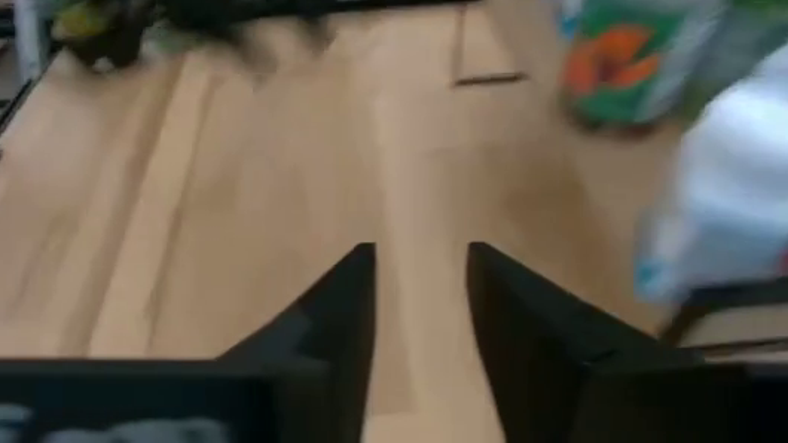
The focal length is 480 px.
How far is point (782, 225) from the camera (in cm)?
15.9
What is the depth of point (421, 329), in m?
0.352
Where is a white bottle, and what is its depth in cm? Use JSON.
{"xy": [730, 219], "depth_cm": 16.2}
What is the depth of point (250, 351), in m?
0.061
